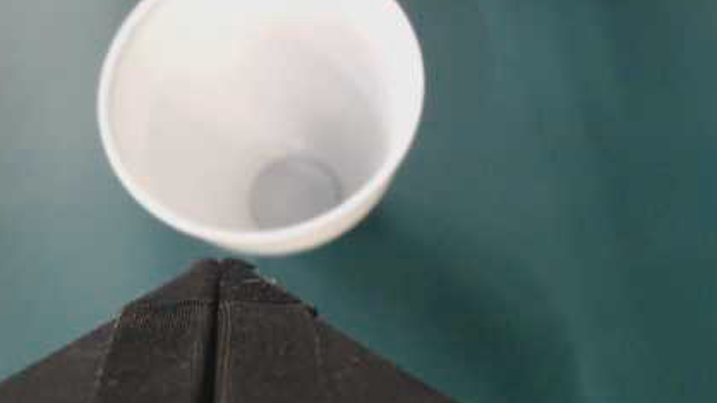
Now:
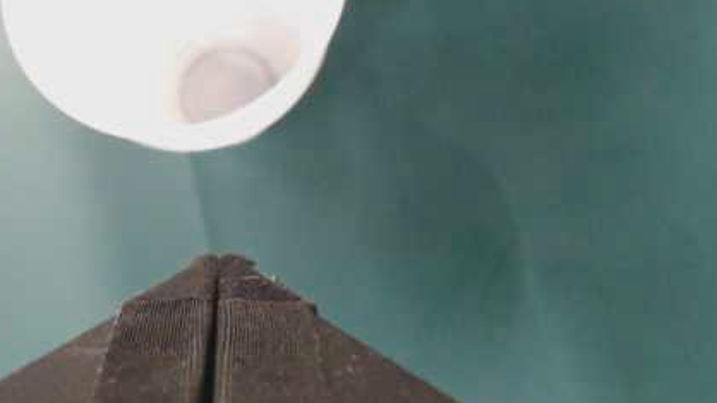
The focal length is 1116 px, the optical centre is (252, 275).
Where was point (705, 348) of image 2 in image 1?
out of view
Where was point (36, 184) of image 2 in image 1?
[112, 282]
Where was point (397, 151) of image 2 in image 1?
[458, 264]
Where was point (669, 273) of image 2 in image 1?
out of view
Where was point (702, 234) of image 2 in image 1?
out of view
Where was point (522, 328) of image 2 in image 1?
out of view
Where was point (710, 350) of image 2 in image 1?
out of view
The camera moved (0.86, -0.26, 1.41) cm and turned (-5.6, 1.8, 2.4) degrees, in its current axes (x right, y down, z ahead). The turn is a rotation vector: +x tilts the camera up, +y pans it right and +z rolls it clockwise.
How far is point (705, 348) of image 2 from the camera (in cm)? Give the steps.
Same point in image 1: out of view, so can't triangulate
Depth: about 29.1 cm
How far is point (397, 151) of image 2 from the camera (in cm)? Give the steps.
Same point in image 1: (458, 264)
Lens distortion: small
With the camera's turn undone = (458, 264) rotated by (5.6, -1.8, -2.4) degrees = (420, 147)
Disparity in x = 420 - 397 = 23 px
Pixels from centre = 420 - 252 = 168 px
Depth = (focal length * move right - pixels from centre * move ahead) / disparity = (1116 * 0.86 - 168 * 1.41) / 23 = (959.76 - 236.88) / 23 = 722.88 / 23 = 31.4 cm
